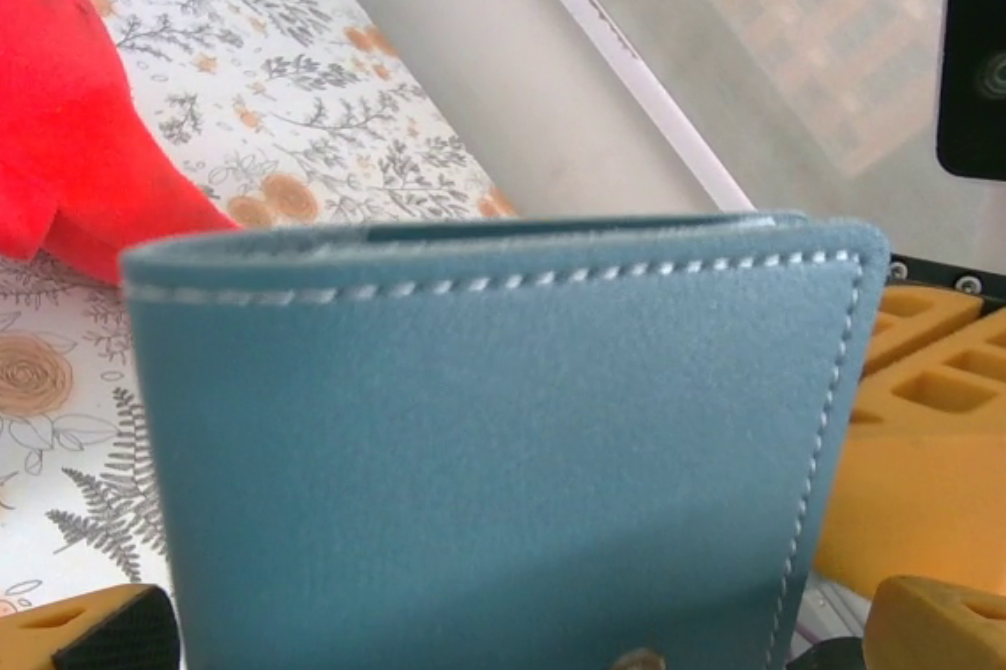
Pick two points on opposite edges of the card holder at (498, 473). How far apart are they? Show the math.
Physical size ≈ 6.9 cm
Edges: (163, 497), (826, 497)
Size in pixels = 826 - 163 = 663 px
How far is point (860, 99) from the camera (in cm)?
61.5
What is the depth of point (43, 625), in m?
0.080
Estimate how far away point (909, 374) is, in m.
0.103
